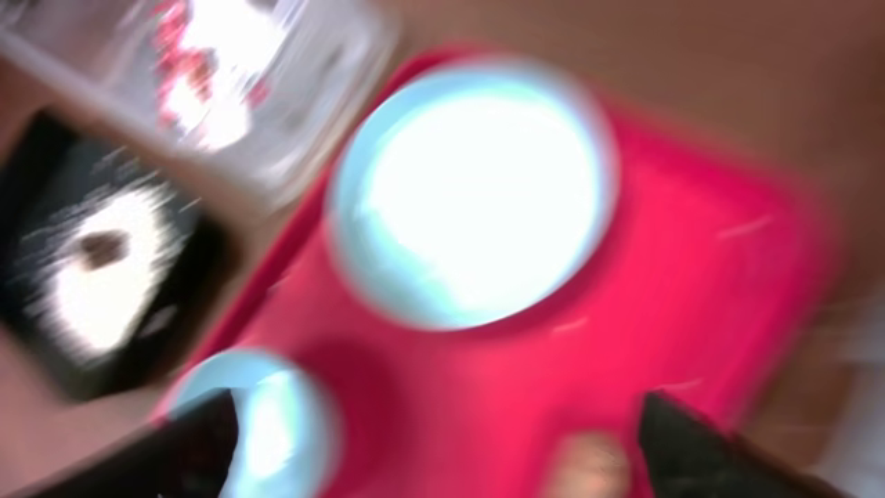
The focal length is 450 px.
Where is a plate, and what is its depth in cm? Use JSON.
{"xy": [479, 187], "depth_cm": 31.5}
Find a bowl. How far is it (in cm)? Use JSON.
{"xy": [270, 414], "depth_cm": 31.7}
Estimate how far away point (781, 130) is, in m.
0.27
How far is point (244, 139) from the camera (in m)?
0.39
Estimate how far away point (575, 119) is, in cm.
29.2
